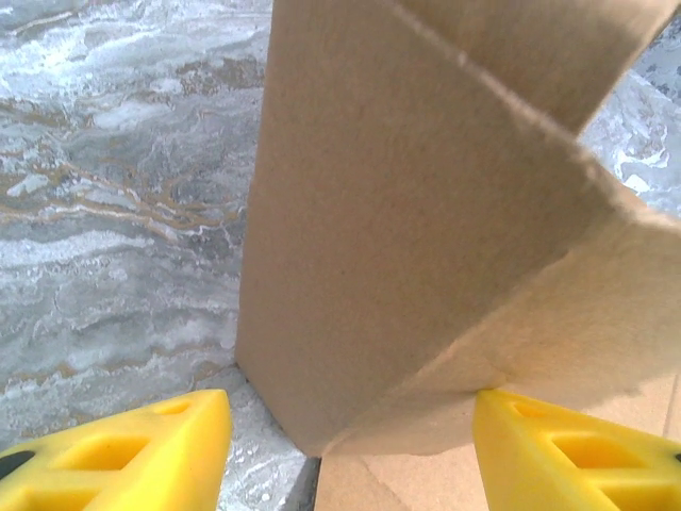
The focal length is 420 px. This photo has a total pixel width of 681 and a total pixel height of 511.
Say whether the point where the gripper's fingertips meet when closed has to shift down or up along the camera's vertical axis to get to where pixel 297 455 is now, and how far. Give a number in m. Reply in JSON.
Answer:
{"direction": "down", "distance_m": 0.048}

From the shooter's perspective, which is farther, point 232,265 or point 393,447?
point 232,265

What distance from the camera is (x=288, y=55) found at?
0.225 ft

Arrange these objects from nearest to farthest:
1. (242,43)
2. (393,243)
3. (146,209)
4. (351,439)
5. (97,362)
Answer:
(393,243), (351,439), (97,362), (146,209), (242,43)

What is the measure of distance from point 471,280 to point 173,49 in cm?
26.4

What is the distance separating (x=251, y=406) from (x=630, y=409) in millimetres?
227

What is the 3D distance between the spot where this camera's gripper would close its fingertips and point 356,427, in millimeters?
33

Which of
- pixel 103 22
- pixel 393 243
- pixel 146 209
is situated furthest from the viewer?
pixel 103 22

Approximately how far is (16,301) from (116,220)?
0.167 ft

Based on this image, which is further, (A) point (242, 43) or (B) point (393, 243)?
(A) point (242, 43)

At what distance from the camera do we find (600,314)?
2.52 inches

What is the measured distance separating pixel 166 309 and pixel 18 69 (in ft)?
0.49

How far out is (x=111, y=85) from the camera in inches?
8.84

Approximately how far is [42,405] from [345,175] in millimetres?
151

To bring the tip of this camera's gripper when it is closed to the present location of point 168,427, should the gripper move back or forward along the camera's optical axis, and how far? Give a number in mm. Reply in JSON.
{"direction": "back", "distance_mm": 21}

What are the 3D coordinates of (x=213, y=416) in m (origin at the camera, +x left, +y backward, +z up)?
(0.027, -0.084, -0.032)

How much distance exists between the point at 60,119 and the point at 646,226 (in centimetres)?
24.4

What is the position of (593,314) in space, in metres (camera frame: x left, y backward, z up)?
(-0.038, -0.064, -0.009)

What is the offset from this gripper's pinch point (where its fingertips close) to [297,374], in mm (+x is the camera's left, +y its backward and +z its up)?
(16, -37, -2)

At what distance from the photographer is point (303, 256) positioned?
94 millimetres

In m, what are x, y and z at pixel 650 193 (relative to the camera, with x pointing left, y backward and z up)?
(-0.285, -0.386, 0.059)

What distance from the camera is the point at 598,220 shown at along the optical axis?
4.5 centimetres

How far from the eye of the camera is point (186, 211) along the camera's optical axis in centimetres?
20.6

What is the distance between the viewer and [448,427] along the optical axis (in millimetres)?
134

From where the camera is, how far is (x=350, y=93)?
0.205 ft

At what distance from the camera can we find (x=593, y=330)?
0.229 ft

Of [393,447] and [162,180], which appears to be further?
[162,180]
